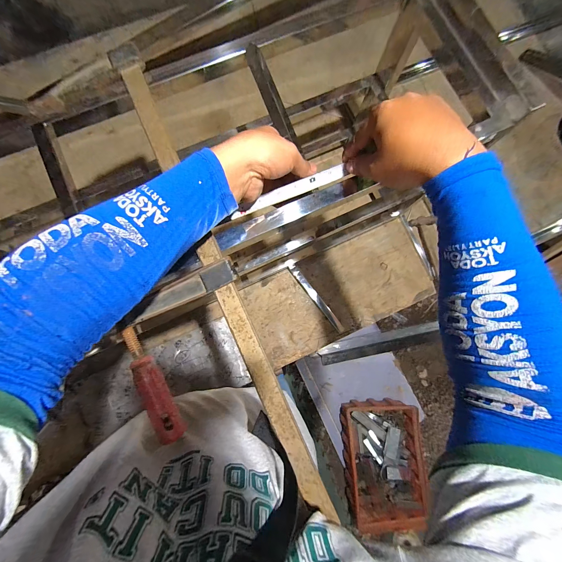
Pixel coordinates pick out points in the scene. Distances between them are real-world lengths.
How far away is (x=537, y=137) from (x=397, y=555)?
42.88 inches

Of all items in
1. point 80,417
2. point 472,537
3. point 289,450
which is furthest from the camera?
point 80,417

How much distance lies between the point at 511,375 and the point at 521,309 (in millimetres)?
58

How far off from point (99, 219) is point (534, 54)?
4.226 feet

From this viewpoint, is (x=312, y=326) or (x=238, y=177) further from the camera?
(x=312, y=326)

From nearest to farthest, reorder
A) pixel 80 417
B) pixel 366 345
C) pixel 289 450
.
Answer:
pixel 289 450 < pixel 80 417 < pixel 366 345

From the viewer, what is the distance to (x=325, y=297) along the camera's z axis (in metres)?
0.695

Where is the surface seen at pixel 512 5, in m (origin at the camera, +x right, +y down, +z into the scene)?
(0.792, -0.942, 0.829)

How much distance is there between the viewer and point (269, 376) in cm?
29.6

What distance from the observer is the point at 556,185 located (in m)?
0.738

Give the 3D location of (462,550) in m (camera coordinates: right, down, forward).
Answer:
(0.126, 0.186, 0.168)

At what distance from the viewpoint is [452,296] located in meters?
0.243

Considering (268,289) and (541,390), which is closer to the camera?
(541,390)

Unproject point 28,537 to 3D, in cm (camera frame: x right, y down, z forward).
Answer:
(-16.6, 16.9, 15.9)

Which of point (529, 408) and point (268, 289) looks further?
point (268, 289)

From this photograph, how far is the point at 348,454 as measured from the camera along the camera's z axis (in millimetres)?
1289

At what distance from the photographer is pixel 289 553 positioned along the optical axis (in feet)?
0.617

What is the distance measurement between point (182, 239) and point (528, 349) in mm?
324

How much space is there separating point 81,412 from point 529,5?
6.052 feet

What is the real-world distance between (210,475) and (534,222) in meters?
1.060

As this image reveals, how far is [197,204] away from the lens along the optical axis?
0.241m

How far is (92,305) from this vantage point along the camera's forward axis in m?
0.199

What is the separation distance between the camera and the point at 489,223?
20.9 cm
